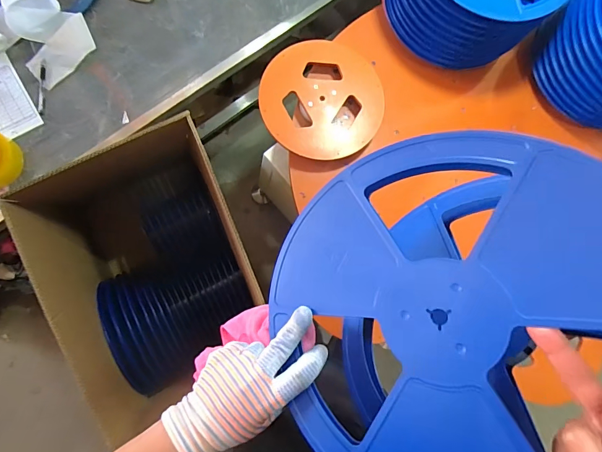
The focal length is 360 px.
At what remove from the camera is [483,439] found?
28.7 cm

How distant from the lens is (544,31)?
0.879 m

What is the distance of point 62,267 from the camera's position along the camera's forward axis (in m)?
0.710

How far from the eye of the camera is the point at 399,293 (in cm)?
32.9

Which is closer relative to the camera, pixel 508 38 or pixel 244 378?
pixel 244 378

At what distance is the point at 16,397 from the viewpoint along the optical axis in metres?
1.208

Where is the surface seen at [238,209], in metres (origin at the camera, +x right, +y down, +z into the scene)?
(-0.227, -0.058, 1.260)

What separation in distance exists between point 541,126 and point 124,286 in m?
1.090

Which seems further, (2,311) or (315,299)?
(2,311)

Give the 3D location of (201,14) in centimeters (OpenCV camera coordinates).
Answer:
(-25.5, -53.4, 88.5)

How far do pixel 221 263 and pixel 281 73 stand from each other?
0.484 meters

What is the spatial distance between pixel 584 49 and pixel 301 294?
2.775 ft

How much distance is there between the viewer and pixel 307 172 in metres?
0.806

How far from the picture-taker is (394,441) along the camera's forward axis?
311 millimetres

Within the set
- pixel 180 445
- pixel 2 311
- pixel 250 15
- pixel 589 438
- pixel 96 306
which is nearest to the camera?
pixel 589 438

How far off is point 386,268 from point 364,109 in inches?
22.26

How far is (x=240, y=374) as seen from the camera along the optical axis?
0.331 m

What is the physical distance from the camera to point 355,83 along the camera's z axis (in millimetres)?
822

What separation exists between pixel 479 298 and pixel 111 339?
811 mm

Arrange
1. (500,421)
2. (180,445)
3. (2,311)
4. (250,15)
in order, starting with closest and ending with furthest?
(500,421) → (180,445) → (250,15) → (2,311)

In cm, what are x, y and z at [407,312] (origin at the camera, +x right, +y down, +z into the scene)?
(9.1, 7.6, 32.2)

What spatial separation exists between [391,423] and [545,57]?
0.919 metres

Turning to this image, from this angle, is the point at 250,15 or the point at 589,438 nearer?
the point at 589,438
